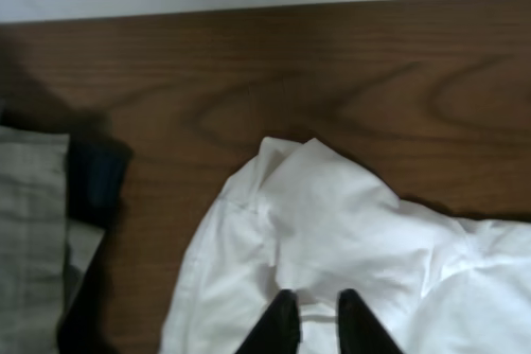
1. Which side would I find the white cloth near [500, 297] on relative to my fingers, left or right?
right
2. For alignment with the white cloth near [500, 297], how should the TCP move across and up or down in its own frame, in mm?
right: 148; down: 130
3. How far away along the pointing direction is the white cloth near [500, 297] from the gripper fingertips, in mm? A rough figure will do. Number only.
137
